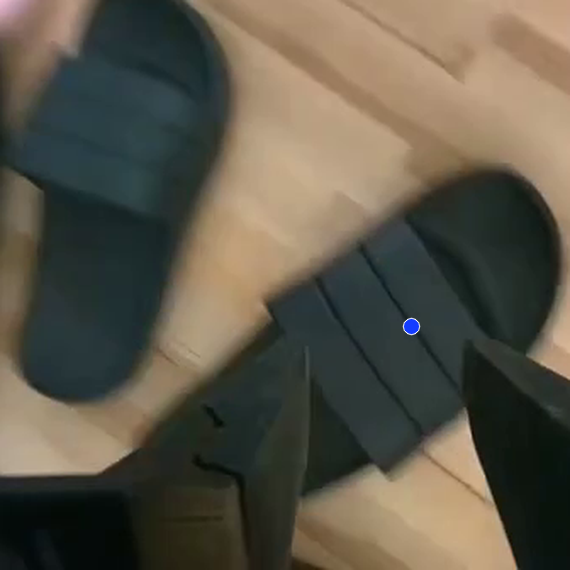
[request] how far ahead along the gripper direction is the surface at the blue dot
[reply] 14.4 centimetres
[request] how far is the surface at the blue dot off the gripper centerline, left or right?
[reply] right: 2.0 centimetres
